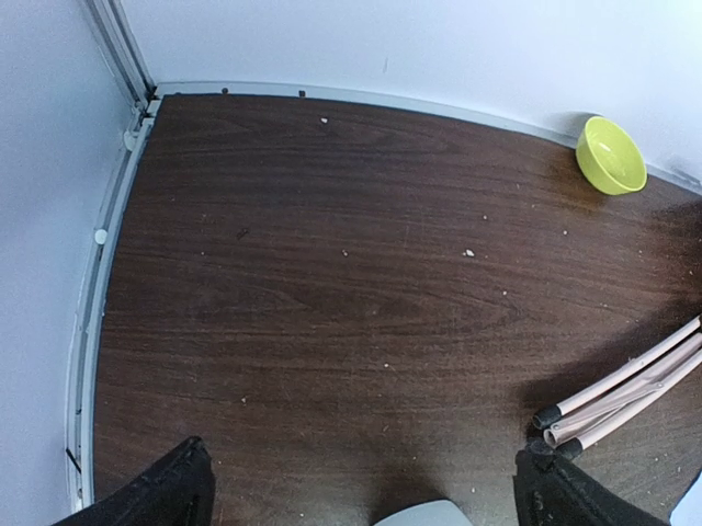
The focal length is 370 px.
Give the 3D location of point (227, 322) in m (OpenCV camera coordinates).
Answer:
(-0.119, 0.044, 0.315)

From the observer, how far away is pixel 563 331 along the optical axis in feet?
1.178

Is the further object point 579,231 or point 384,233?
point 579,231

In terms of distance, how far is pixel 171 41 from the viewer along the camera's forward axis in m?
0.332

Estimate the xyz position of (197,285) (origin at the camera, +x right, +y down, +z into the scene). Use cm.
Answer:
(-15.1, 1.1, 32.0)

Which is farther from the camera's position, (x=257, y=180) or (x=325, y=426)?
(x=257, y=180)

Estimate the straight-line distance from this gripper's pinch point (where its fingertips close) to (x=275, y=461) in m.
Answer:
0.236

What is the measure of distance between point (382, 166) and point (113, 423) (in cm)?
37.4

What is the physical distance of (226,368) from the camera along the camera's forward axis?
30.3 cm

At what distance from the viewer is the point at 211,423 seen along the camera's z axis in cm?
28.8

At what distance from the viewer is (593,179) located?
15.60 inches

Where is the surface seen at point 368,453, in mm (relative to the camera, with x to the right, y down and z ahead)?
(6, 159, 301)

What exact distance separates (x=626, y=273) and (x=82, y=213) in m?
0.658

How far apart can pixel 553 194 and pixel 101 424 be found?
0.555 meters

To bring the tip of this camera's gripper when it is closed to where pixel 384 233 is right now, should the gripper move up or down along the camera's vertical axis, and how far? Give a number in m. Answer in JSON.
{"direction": "up", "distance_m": 0.092}

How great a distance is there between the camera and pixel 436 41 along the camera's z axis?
1.119ft

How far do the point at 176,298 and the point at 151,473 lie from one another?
274 millimetres

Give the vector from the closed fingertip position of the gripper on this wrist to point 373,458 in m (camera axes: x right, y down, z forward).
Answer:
(0.010, 0.111, 0.207)

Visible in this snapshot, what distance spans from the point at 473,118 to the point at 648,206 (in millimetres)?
309

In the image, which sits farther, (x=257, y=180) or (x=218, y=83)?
(x=218, y=83)

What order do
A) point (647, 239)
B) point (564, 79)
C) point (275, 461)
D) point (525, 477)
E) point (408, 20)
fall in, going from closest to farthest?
point (525, 477) → point (275, 461) → point (408, 20) → point (564, 79) → point (647, 239)

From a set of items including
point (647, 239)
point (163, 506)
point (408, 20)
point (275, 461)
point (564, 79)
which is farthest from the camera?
point (647, 239)

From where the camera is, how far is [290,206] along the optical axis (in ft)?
1.159

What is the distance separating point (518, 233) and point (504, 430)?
0.210 meters

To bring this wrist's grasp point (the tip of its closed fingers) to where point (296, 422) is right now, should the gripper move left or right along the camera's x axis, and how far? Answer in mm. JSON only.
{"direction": "left", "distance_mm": 57}

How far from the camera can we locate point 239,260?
13.06 inches

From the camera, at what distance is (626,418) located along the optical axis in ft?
0.940
